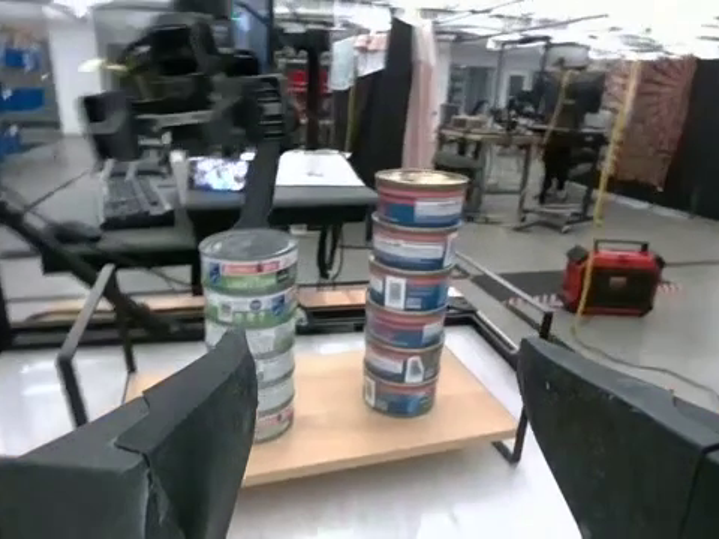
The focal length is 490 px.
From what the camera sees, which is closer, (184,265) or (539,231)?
(184,265)

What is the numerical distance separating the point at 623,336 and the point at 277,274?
274.5 centimetres

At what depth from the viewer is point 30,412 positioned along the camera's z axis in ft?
1.836

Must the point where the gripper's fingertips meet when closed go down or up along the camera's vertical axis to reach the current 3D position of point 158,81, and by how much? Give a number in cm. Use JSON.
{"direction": "up", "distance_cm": 18.8}

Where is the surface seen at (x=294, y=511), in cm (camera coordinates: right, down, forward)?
(-6.2, 22.8, 44.9)

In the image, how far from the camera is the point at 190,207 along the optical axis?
0.989 meters

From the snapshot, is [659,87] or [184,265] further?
[659,87]

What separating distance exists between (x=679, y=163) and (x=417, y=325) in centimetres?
579.5

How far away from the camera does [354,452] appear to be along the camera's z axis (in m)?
0.461

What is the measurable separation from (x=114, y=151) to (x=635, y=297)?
3.082 m

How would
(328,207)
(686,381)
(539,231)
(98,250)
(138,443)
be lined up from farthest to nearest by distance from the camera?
(539,231)
(686,381)
(328,207)
(98,250)
(138,443)

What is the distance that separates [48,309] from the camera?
0.795 meters

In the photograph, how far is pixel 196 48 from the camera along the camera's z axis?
423 mm

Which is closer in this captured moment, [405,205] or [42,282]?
[405,205]

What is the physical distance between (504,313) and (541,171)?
277.3 centimetres

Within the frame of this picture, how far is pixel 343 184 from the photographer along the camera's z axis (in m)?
1.171

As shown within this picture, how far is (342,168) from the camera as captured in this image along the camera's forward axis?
4.216 ft

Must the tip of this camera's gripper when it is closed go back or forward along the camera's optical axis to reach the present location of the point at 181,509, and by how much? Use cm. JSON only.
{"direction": "back", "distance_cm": 4.1}

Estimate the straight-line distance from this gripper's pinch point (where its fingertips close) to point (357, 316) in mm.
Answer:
717

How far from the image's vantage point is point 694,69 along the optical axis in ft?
15.763

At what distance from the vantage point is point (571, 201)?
4922mm

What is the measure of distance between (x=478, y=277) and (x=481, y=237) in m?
1.050

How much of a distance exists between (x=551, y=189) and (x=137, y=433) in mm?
5355

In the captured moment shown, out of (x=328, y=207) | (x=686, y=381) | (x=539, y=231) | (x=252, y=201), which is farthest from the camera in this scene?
(x=539, y=231)

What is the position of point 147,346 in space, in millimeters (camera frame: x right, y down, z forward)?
(-317, 115, 709)

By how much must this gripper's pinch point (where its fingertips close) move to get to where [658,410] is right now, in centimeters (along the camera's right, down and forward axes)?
(3.5, 0.1, -4.0)

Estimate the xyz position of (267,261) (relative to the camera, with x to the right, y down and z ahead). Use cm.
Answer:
(-7.7, -0.7, 40.2)
